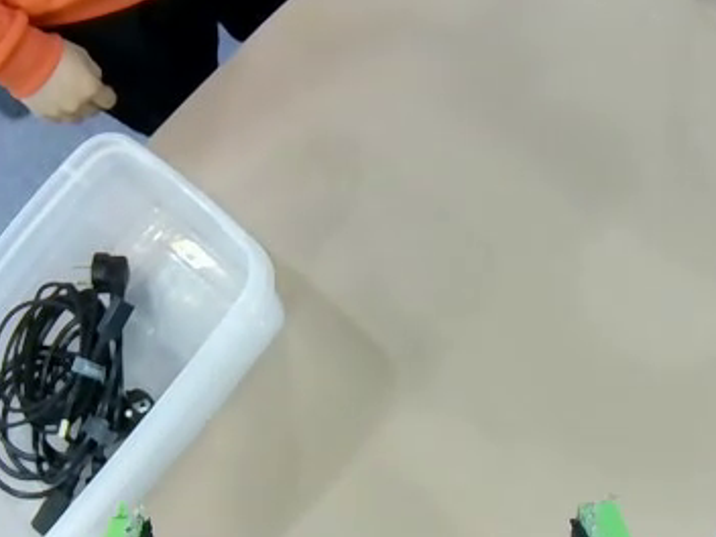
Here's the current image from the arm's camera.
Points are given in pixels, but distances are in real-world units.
1. Can you estimate how far the point at (96, 35) is from the point at (633, 322)?
Roughly 61.4 centimetres in a straight line.
2. Please give distance of the point at (405, 397) from the point at (517, 1).
~37.7 centimetres
3. How much is the distance from the point at (403, 513) to the point at (29, 171)?
Roughly 168.6 centimetres in a straight line.
4. Who's farther from the camera here, the point at (517, 1) or the point at (346, 483)?
The point at (517, 1) is farther.
5. Camera distance of the point at (96, 35)?
Roughly 74.7 centimetres.
6. The point at (403, 513) vs the point at (29, 171): is the first one nearer the camera?
yes
7. How far away from the viewer does the point at (405, 397) sit?
The depth is 55.7 centimetres.
